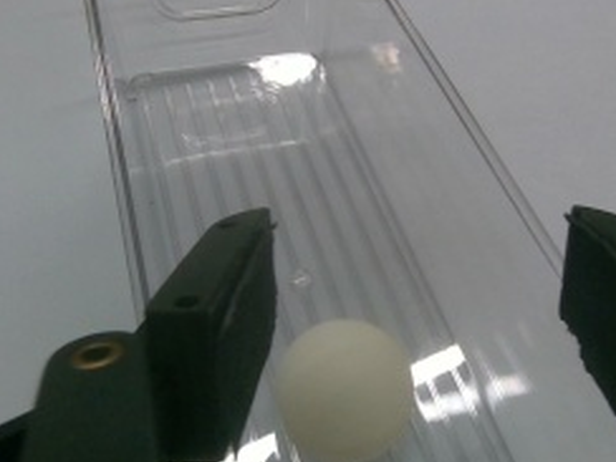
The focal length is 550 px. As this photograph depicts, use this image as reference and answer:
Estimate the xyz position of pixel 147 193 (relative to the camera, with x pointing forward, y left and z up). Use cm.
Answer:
(22.8, 6.3, 1.5)

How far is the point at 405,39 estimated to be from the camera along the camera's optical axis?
0.955 feet

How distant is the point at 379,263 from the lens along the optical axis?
0.215 m

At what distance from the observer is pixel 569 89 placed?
0.914 feet

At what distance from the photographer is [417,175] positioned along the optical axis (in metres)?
0.240

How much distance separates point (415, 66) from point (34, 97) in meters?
0.180

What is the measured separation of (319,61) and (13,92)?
0.139m

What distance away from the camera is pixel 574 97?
0.276 metres

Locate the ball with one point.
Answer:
[344, 392]

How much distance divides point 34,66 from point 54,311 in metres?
0.127

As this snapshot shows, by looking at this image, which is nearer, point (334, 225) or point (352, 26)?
point (334, 225)

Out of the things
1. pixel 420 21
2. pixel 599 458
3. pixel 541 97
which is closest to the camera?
pixel 599 458

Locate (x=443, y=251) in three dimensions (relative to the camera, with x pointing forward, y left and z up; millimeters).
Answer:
(220, -55, -8)

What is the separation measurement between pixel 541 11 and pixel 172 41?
21.7 centimetres

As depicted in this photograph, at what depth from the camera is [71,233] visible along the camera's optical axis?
8.55 inches

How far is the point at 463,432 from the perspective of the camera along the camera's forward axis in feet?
0.594

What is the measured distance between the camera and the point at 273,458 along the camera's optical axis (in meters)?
0.176

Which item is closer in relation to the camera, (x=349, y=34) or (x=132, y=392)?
(x=132, y=392)
